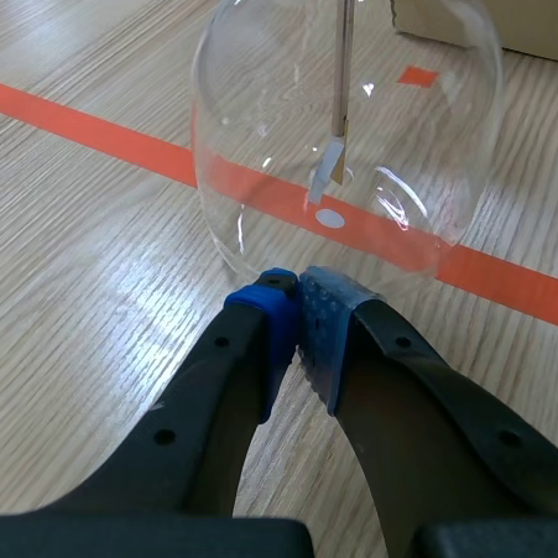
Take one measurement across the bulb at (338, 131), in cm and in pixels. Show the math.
Real size ≈ 14.2 cm
Opposite edges: (193, 131), (496, 131)
Size in the image = 496 - 193 = 303 px
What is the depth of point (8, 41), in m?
0.305
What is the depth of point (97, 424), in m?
0.151
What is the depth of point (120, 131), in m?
0.240
